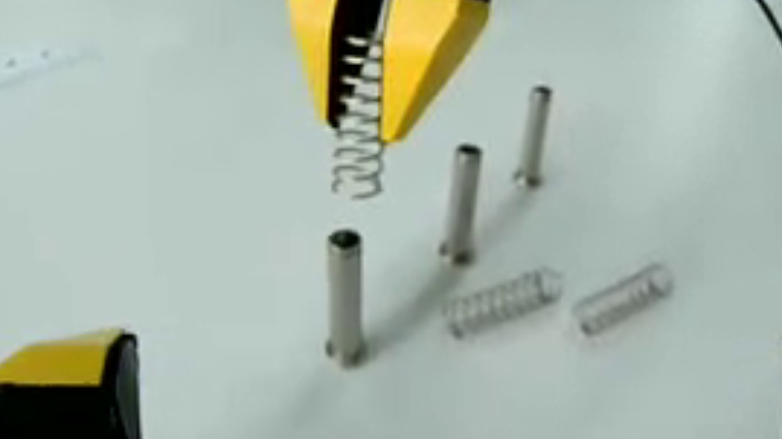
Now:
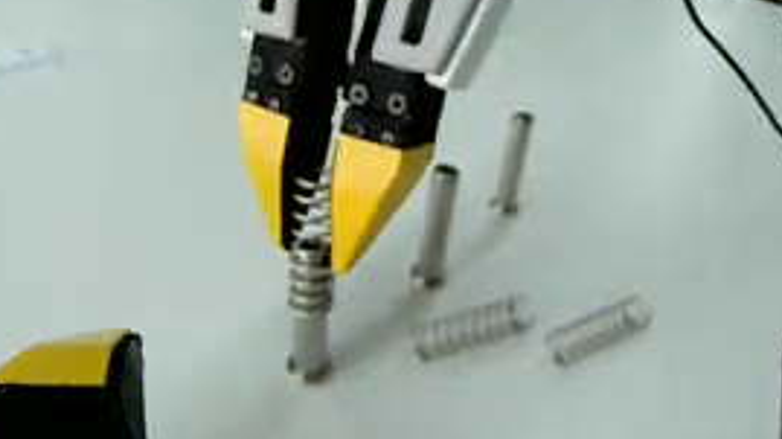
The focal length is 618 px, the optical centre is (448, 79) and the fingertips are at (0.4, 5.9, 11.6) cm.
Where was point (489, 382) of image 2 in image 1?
[517, 358]
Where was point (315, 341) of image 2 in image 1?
[350, 322]
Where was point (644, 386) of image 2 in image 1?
[666, 358]
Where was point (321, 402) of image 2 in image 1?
[353, 385]
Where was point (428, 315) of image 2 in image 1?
[458, 292]
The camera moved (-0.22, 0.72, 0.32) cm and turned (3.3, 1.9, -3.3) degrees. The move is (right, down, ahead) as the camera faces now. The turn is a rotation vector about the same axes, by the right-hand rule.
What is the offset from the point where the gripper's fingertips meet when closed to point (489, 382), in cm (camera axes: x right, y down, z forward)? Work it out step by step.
In image 1: (517, 358)
Lens distortion: too large to triangulate
Depth by eye ≈ 21.8 cm
Right of the camera ≈ 1.6 cm
Down from the camera ≈ 11.7 cm
From the fingertips = (right, down, depth) − fingertips = (1.6, 11.7, 21.8) − (0.4, 5.9, 11.6) = (1.2, 5.8, 10.2) cm
Between the fingers? no
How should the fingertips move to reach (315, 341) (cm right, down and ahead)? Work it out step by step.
In image 1: (350, 322)
Lens distortion: too large to triangulate
Depth by eye ≈ 19.6 cm
Right of the camera ≈ -4.6 cm
Down from the camera ≈ 9.1 cm
From the fingertips = (right, down, depth) − fingertips = (-4.6, 9.1, 19.6) − (0.4, 5.9, 11.6) = (-5.0, 3.2, 8.0) cm
Between the fingers? no
